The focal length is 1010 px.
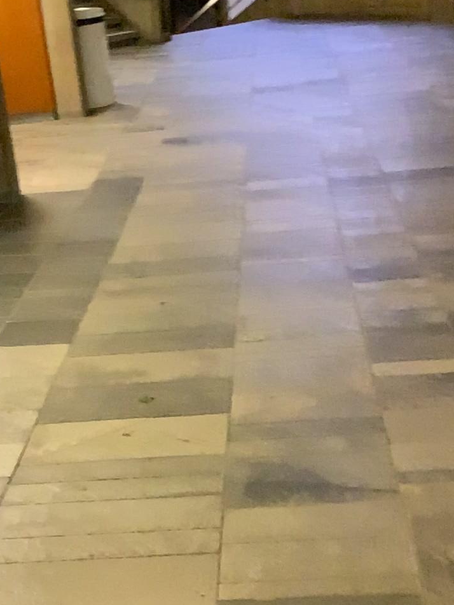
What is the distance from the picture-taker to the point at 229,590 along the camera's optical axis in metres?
2.25

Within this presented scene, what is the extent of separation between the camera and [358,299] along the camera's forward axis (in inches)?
150

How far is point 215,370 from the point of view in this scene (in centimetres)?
334

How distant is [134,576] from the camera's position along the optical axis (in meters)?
2.33

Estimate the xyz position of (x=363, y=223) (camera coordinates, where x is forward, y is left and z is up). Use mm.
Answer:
(4688, -627, 362)

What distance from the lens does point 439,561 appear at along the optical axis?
229 cm

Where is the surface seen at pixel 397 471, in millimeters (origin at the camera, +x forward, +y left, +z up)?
(2666, -448, -446)

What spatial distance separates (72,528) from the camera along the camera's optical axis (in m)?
2.53

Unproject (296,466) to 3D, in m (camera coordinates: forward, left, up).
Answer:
(2.73, -0.19, -0.44)

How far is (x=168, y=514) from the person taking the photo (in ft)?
8.41

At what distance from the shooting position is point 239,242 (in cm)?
459

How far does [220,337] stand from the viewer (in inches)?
142
